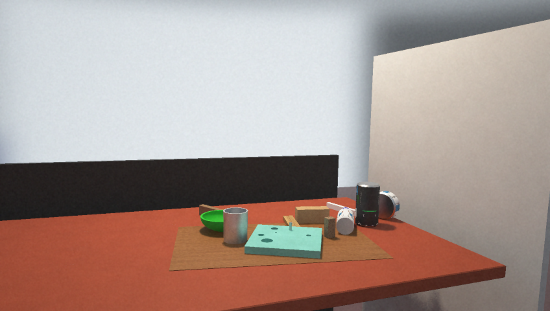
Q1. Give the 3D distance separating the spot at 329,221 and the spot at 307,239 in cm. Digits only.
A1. 8.9

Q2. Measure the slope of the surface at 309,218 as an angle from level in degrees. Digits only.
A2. 90

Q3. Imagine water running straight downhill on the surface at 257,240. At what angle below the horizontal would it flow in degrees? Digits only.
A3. 0

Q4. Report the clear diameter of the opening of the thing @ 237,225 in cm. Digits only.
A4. 5.5

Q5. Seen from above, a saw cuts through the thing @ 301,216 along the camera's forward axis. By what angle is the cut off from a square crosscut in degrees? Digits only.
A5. 7

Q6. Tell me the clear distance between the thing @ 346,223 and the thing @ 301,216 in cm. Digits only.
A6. 2.3

